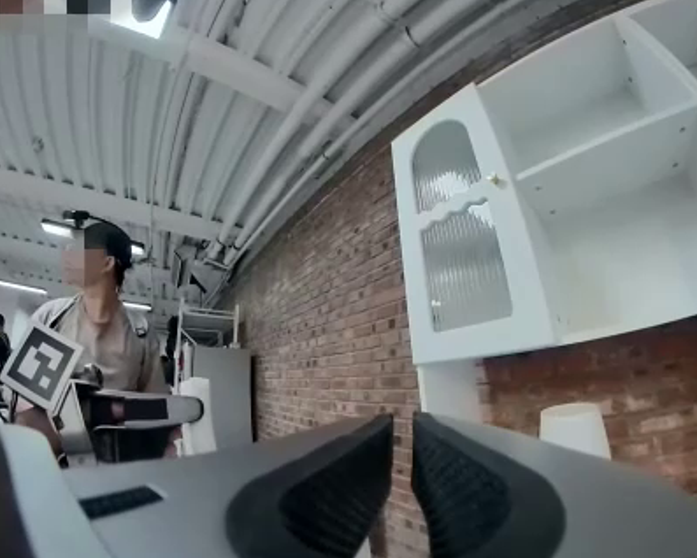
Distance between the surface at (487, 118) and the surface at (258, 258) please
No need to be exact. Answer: Roughly 2.7 m.
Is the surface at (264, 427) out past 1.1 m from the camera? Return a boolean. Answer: True
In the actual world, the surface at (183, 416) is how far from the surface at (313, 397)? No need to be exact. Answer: Close to 1.4 m.
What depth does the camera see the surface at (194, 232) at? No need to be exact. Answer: About 3.0 m.
